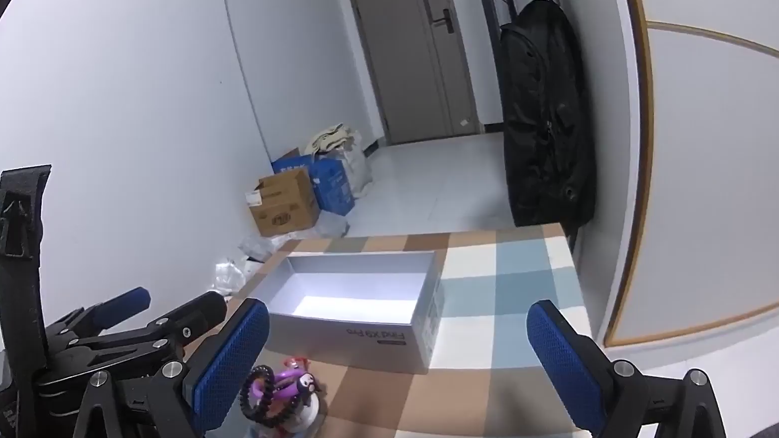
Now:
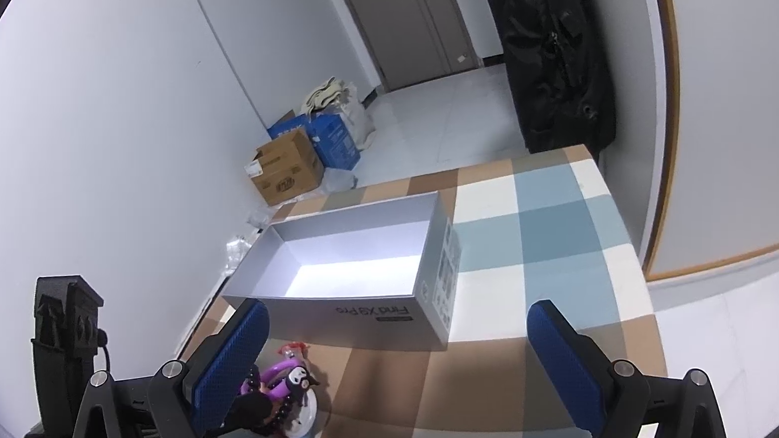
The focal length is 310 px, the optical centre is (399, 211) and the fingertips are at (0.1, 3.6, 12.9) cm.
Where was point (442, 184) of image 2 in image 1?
[435, 245]
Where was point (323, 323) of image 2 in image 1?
[327, 342]
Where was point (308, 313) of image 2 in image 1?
[317, 332]
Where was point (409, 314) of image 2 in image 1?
[404, 339]
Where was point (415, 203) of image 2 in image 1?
[414, 258]
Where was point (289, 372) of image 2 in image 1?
[298, 378]
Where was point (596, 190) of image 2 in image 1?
[562, 263]
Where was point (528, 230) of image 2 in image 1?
[502, 289]
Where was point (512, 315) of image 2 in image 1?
[482, 353]
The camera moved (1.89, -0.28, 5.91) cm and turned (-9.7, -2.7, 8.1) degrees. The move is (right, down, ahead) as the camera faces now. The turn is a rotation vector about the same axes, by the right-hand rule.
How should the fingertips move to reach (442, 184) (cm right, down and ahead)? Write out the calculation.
In image 1: (435, 245)
Lens distortion: small
With the camera's turn undone = (435, 245) rotated by (9.7, 2.7, -8.1) degrees = (451, 186)
Disparity in x = 451 − 442 = 9 px, too small to triangulate
Estimated depth ≈ 34.7 cm
Right of the camera = (x − centre x) × depth ÷ focal length = (442 − 399) × 34.7 ÷ 310 = 4.8 cm
Down from the camera = (y − centre y) × depth ÷ focal length = (184 − 211) × 34.7 ÷ 310 = -3.0 cm
Offset = (right, down, depth) − fingertips = (4.8, -3.0, 34.7) − (0.1, 3.6, 12.9) = (4.7, -6.6, 21.8) cm
If I closed now, would that point be between the fingertips? no
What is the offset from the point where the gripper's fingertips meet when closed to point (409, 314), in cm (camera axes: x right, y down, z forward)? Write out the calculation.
In image 1: (404, 339)
Lens distortion: too large to triangulate
Estimated depth ≈ 16.4 cm
Right of the camera ≈ 0.5 cm
Down from the camera ≈ 5.6 cm
Offset = (right, down, depth) − fingertips = (0.5, 5.6, 16.4) − (0.1, 3.6, 12.9) = (0.4, 2.0, 3.5) cm
If I closed now, would that point be between the fingertips? no
